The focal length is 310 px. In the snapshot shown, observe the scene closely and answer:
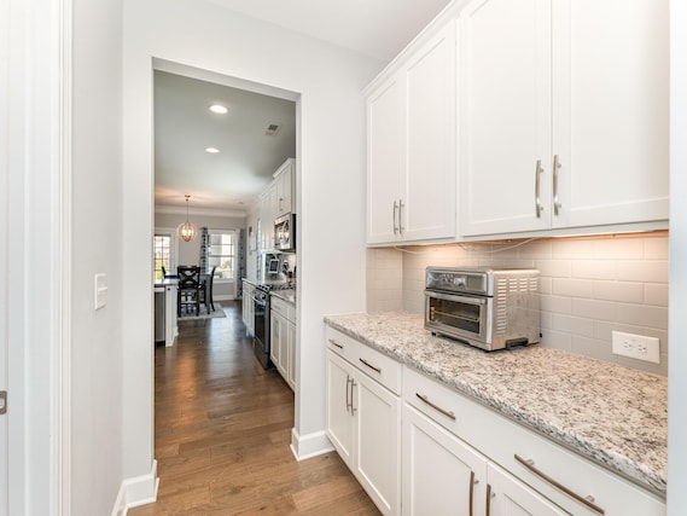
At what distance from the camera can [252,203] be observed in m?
7.56

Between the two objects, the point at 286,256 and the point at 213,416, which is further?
the point at 286,256

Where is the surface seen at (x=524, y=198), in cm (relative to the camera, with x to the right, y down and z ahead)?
(69, -23, 118)

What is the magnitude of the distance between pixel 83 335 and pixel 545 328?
1.85 metres

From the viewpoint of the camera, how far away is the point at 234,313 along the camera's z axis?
22.9 feet

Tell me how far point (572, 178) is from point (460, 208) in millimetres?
472

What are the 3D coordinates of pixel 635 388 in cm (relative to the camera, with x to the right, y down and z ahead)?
(91, 41, 97)

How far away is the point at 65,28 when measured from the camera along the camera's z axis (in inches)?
33.6

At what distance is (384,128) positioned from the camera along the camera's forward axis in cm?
200

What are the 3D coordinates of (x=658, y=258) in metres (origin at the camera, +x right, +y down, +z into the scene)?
(1.09, 0.00, 1.08)

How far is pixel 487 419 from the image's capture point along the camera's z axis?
0.94m

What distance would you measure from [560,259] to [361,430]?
128 centimetres

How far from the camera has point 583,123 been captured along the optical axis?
100 cm

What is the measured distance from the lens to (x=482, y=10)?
132 cm

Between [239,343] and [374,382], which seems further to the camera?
[239,343]

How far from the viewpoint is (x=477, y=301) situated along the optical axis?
4.25 ft

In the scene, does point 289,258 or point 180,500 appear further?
point 289,258

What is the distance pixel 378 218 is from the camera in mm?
2080

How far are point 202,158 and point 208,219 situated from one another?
469 centimetres

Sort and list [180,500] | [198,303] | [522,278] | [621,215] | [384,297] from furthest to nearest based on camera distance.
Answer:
[198,303] → [384,297] → [180,500] → [522,278] → [621,215]

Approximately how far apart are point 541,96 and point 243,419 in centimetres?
275

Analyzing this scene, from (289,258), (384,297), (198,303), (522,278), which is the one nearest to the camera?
(522,278)

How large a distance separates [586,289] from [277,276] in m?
3.98
